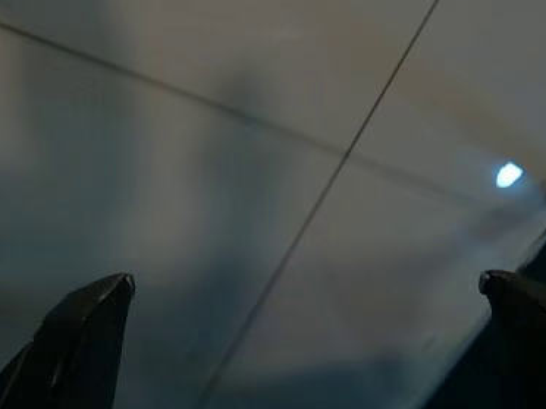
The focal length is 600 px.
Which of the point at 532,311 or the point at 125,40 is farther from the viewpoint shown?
the point at 125,40

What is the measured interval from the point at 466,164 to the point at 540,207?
16.9cm

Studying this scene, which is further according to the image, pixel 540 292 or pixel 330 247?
pixel 330 247

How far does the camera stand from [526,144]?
32.47 inches

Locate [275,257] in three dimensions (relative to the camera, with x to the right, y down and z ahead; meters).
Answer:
(0.003, 0.068, 0.768)

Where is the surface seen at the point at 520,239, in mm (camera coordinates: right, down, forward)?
(371, 53, 895)

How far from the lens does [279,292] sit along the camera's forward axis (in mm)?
799

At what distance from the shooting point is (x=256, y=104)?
628mm

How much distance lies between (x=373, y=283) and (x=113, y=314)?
762 millimetres

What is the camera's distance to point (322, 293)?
81.9 cm

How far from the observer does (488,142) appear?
31.47 inches

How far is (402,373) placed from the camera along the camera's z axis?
94.6 cm

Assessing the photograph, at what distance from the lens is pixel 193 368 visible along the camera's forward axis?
82.5cm

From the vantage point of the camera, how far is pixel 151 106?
1.913ft

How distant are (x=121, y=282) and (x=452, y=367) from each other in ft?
3.15

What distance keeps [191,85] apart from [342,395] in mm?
569

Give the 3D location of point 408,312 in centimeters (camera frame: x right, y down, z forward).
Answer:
(20.2, 16.1, 88.4)

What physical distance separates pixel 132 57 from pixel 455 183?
470 millimetres

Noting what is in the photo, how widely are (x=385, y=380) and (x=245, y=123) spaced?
0.52 metres

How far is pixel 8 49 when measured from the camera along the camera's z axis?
51.8 cm

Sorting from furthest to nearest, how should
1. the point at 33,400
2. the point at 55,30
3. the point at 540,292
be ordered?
the point at 55,30 > the point at 540,292 > the point at 33,400

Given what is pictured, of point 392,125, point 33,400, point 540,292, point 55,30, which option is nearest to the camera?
point 33,400

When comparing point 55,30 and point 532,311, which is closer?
point 532,311
